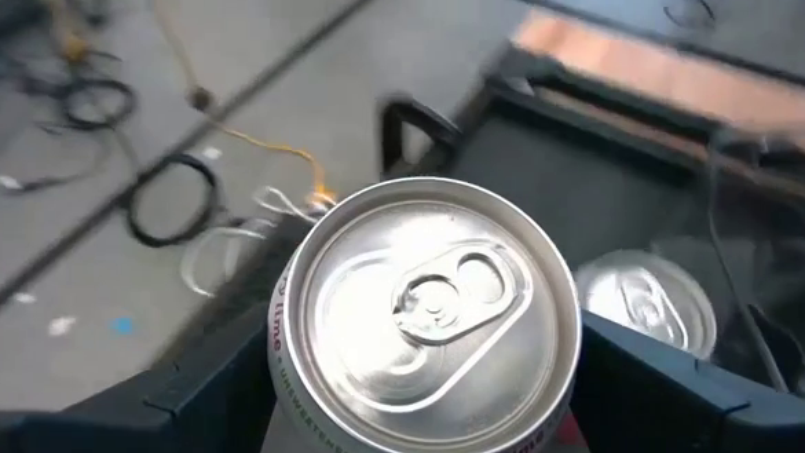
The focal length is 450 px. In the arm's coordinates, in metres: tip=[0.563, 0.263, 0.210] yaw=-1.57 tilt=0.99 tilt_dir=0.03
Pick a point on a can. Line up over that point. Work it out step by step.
Can: pixel (427, 320)
Spot straight below the gripper: (424, 328)
Gap right in the image ≈ -0.001 m
Gap up in the image ≈ -0.010 m
Image right, in the arm's axes = (cos(yaw), sin(yaw)) = (cos(-1.57), sin(-1.57)) = (0.001, -1.000)
Image up, in the arm's axes = (-sin(yaw), cos(yaw)) = (1.000, 0.001)
Move = gap right * image right + gap up * image up = -0.001 * (0.001, -1.000) + (-0.010) * (1.000, 0.001) = (-0.010, 0.001) m
Goal = tip + move = (0.563, 0.263) + (-0.010, 0.001) = (0.553, 0.264) m
Distance to move = sqrt((-0.010)^2 + 0.001^2) = 0.010 m
Already lined up (within 0.02 m)? 0.010 < 0.02, so yes
